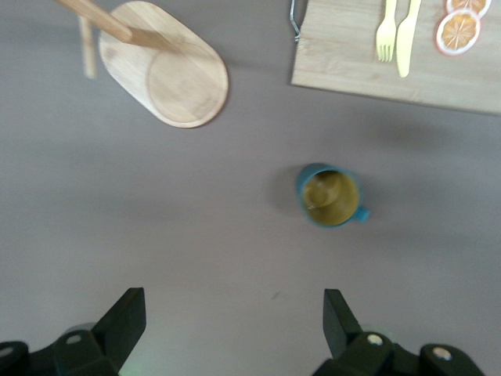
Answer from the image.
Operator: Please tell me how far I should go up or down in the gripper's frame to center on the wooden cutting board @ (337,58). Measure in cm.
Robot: It's 23.3 cm up.
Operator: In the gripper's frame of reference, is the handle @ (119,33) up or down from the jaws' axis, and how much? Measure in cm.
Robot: Move 26.7 cm up.
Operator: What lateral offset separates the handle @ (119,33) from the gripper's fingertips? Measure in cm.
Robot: It comes to 18.4 cm left.
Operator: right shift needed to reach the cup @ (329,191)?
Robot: Yes
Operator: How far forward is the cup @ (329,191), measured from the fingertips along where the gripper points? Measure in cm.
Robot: That'd be 33.7 cm.
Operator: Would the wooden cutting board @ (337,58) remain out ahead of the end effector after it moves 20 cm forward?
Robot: Yes
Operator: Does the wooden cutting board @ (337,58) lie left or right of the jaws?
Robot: Pretty sure it's right.
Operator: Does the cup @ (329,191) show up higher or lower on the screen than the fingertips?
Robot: The cup @ (329,191) is higher in the photo.
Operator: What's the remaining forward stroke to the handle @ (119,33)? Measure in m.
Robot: Roughly 0.297 m.
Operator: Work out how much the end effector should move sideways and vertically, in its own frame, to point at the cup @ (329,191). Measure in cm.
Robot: It's 13.6 cm right and 3.3 cm up in the gripper's frame.
